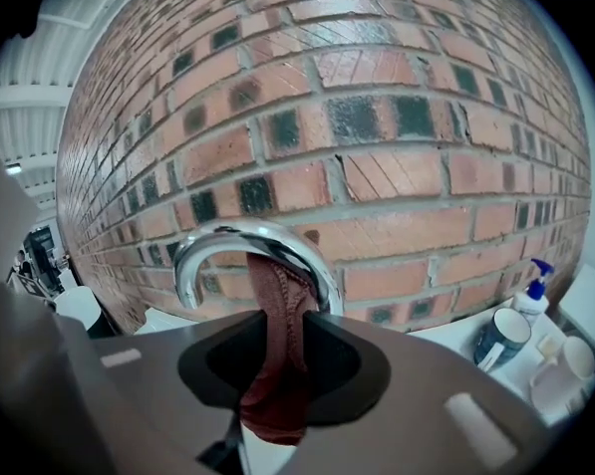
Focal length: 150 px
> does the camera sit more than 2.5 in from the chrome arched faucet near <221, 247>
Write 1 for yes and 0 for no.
1
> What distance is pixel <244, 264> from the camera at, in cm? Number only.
20
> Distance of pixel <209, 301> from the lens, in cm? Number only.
24
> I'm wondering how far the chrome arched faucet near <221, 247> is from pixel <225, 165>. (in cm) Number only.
12
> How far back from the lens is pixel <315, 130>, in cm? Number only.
13
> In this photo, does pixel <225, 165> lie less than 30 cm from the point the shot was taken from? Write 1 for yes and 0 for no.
1
